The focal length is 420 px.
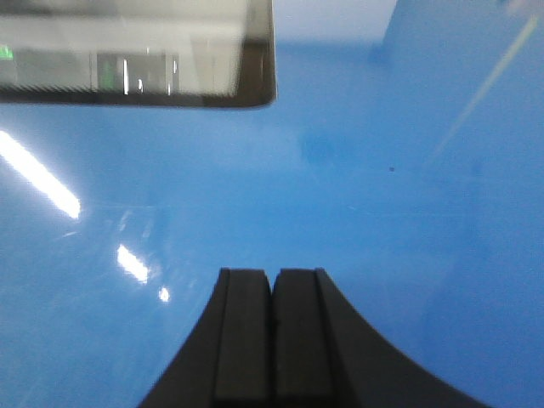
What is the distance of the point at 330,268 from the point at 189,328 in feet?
0.266

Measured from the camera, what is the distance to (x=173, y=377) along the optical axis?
7.2cm

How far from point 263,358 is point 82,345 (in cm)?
17.6

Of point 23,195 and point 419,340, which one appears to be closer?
point 419,340

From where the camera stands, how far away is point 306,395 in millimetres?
70

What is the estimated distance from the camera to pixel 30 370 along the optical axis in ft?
0.688

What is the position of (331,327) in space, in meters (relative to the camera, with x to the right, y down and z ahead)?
(0.012, 0.028, 0.085)

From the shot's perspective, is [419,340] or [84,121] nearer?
[419,340]

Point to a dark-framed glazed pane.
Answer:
(137, 51)

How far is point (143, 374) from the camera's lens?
21.0 cm

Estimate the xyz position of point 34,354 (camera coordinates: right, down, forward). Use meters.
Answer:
(-0.120, 0.083, 0.214)

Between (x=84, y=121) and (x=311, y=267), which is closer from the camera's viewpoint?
(x=311, y=267)

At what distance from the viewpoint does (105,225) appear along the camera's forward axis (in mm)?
243

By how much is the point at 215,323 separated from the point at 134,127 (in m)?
0.229

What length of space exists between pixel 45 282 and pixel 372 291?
7.00 inches

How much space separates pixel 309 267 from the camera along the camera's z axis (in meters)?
0.229

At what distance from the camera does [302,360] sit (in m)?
0.078

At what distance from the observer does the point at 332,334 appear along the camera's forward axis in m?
0.082
